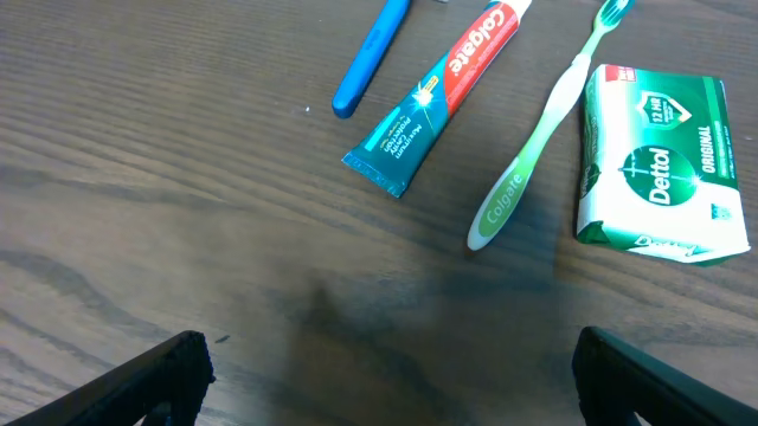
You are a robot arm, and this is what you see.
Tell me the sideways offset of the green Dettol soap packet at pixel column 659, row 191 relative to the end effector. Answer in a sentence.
The left/right displacement of the green Dettol soap packet at pixel column 659, row 191 relative to the tool tip is 4.4in right.
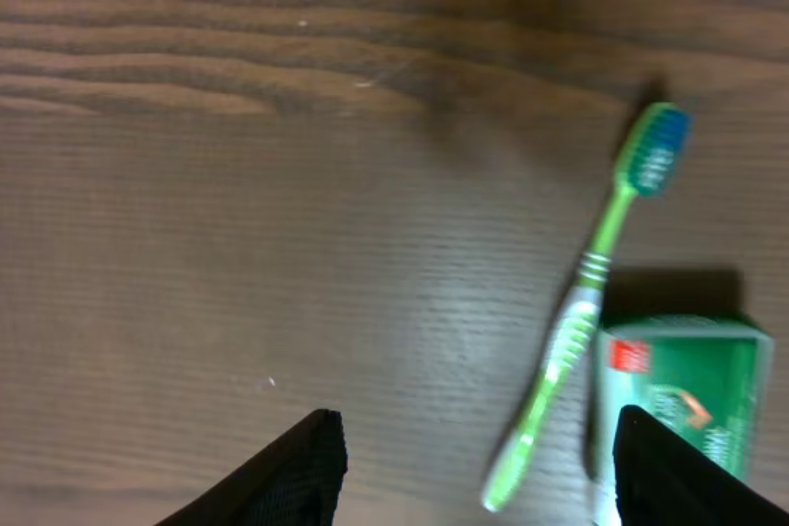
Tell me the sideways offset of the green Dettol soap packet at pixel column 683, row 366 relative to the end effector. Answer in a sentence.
The left/right displacement of the green Dettol soap packet at pixel column 683, row 366 relative to the tool tip is 3.0in right.
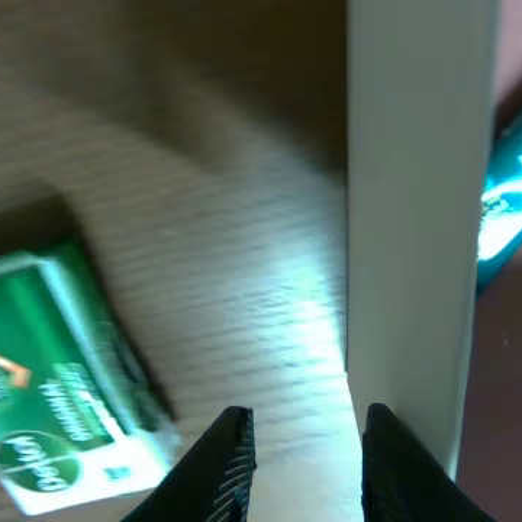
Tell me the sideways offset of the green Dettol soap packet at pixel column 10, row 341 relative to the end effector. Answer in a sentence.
The left/right displacement of the green Dettol soap packet at pixel column 10, row 341 relative to the tool tip is 3.1in left.
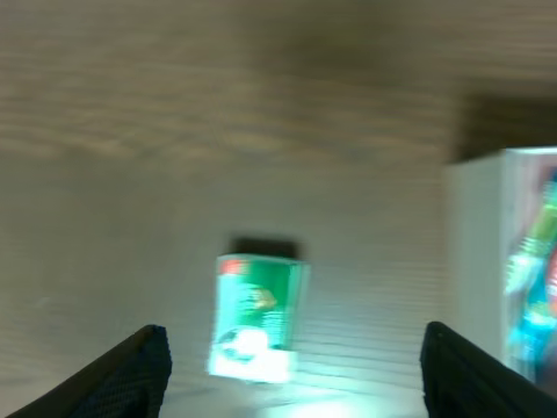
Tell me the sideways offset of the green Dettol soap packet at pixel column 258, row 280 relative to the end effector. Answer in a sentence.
The left/right displacement of the green Dettol soap packet at pixel column 258, row 280 relative to the tool tip is 0.7in left.
